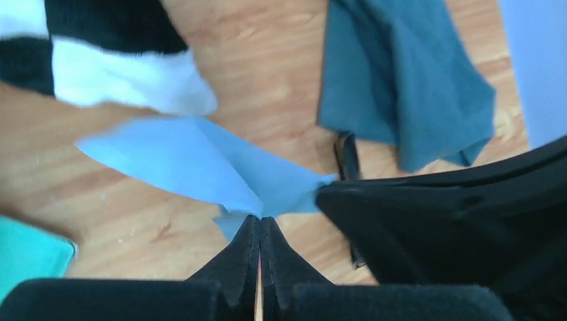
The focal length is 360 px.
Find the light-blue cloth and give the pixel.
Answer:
[195, 162]

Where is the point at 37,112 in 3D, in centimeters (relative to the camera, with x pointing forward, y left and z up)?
(27.5, 19.6, 3.8)

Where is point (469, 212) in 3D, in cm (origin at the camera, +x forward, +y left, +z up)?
(11.6, -5.8, -1.7)

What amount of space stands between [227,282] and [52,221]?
10.41 inches

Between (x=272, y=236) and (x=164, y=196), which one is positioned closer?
(x=272, y=236)

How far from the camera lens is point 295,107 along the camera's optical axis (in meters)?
0.373

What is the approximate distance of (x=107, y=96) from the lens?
0.806 ft

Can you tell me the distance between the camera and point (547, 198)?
9.8 centimetres

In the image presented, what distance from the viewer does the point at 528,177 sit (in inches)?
4.38

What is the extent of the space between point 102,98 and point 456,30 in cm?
41.6

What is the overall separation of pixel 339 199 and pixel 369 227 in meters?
0.018

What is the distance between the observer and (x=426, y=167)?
17.48 inches

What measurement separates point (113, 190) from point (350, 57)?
274mm

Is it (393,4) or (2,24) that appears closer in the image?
(2,24)

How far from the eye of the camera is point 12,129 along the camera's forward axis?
0.879 ft

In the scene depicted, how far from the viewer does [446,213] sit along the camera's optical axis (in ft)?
0.405

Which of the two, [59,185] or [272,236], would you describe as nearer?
[272,236]

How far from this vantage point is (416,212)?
0.138 metres
